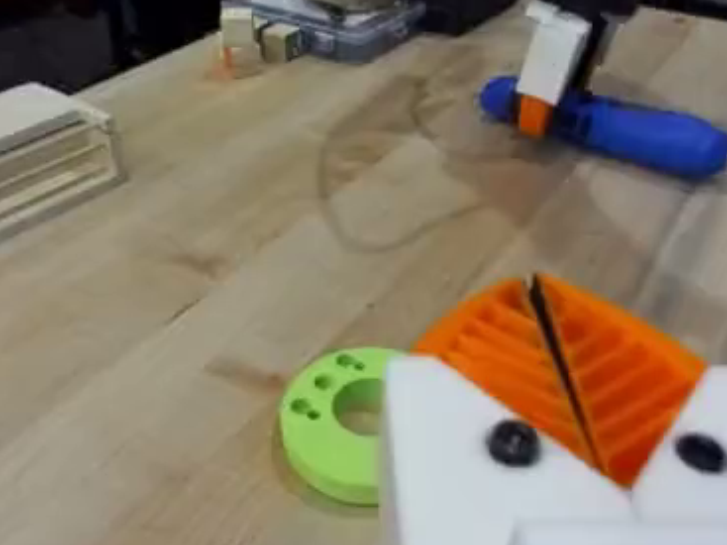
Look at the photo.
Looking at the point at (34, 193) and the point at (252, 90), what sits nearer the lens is the point at (34, 193).
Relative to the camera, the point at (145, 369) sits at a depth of 40.0 cm.
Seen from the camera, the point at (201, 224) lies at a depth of 51.4 cm.
